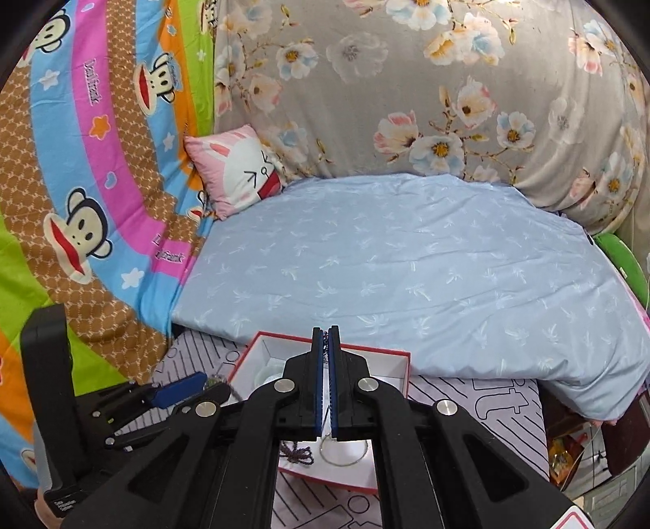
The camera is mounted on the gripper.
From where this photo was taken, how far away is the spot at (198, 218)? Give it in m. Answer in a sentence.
The depth of the spot at (198, 218) is 0.702m.
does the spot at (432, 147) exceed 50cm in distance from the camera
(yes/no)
yes
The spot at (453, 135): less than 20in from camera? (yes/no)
no
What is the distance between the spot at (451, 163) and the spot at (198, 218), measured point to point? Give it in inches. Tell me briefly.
Straight-line distance, the spot at (451, 163) to the spot at (198, 218): 37.0in.
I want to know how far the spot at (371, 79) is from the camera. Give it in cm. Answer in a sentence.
The spot at (371, 79) has a depth from the camera of 68.8cm.
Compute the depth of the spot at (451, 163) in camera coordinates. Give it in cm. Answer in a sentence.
The distance between the lens and the spot at (451, 163) is 83.6cm.
